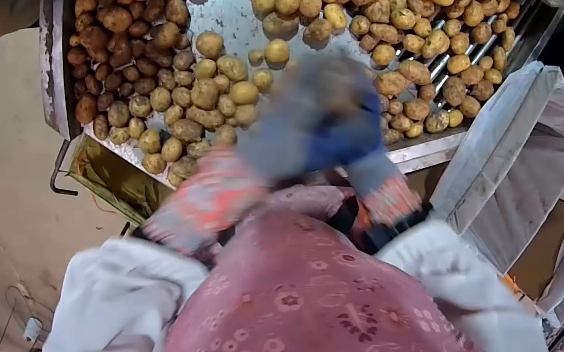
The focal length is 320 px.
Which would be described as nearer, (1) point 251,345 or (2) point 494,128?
(1) point 251,345

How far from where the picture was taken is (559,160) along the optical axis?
23.91 inches

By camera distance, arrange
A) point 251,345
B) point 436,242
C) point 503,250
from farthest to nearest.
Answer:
point 503,250, point 436,242, point 251,345

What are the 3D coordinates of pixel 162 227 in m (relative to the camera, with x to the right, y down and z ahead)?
(-0.122, 0.053, 0.305)

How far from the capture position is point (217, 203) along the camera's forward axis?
322mm

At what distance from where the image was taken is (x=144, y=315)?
234mm

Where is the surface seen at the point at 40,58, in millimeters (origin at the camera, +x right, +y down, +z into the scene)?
(-396, -192, 381)

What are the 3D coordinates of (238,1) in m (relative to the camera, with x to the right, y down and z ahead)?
(-0.070, -0.283, 0.454)

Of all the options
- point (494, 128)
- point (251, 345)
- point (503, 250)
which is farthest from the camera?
point (503, 250)

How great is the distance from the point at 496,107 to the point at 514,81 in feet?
0.273

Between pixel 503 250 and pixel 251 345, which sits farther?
pixel 503 250

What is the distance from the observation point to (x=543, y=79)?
1.562 ft

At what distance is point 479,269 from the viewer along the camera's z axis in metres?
0.303

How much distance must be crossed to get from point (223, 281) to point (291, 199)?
0.772 ft

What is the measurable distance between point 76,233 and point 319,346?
1.537 m

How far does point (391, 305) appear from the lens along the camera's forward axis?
0.692 feet

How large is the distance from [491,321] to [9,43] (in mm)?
1724

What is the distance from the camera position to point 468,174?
553 mm

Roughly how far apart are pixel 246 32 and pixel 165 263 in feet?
1.245

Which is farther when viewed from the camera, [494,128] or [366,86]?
[494,128]

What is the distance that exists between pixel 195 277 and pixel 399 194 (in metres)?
0.263

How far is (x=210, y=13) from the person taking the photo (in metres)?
0.458

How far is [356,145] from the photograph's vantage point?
0.367m
